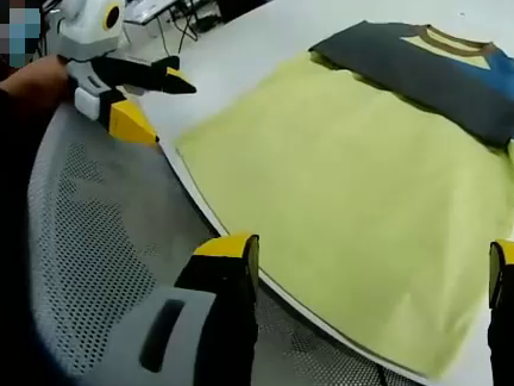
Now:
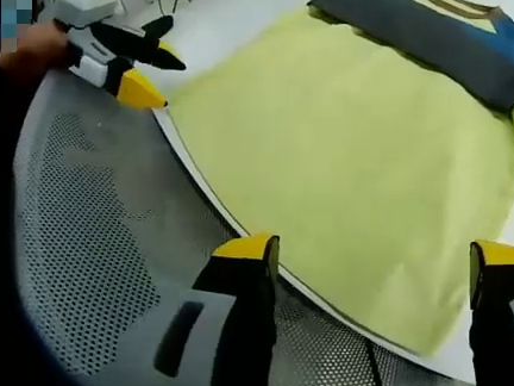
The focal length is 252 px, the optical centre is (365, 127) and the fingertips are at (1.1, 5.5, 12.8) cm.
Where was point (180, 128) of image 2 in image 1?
[191, 168]
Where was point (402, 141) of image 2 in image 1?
[403, 182]
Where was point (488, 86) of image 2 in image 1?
[483, 122]
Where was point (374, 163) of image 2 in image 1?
[377, 204]
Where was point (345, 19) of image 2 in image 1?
[345, 65]
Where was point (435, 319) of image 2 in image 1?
[440, 346]
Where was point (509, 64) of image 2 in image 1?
[503, 99]
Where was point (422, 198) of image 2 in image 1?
[424, 234]
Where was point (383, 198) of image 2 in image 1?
[387, 235]
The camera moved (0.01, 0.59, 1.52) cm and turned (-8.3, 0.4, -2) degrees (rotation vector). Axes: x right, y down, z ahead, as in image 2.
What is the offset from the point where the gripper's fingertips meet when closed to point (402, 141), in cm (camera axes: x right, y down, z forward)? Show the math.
Same point in image 1: (403, 182)
Lens distortion: small
Without the rotation = (403, 182) rotated by (8.3, -0.4, 2) degrees = (399, 146)
Shift in y = 146 - 141 = 5 px, too small to triangulate
Depth ≈ 21.1 cm
Right of the camera = (x - centre x) * depth / focal length = (402 - 365) * 21.1 / 252 = 3.1 cm
Down from the camera = (y - centre y) * depth / focal length = (141 - 127) * 21.1 / 252 = 1.2 cm
Offset = (right, down, depth) - fingertips = (3.1, 1.2, 21.1) - (1.1, 5.5, 12.8) = (2.0, -4.3, 8.3) cm
Between the fingers? no
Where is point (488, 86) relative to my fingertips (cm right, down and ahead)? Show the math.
Same point in image 1: (483, 122)
Lens distortion: too large to triangulate
Depth ≈ 24.1 cm
Right of the camera ≈ 13.0 cm
Down from the camera ≈ -4.3 cm
Offset = (right, down, depth) - fingertips = (13.0, -4.3, 24.1) - (1.1, 5.5, 12.8) = (11.9, -9.8, 11.3) cm
Between the fingers? no
